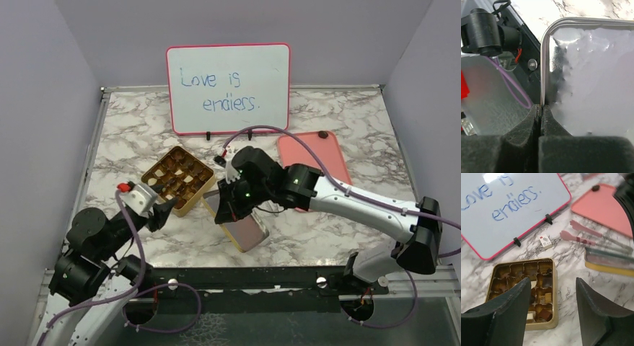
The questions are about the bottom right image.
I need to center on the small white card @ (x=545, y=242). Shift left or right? left
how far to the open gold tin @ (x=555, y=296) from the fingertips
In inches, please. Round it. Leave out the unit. 10
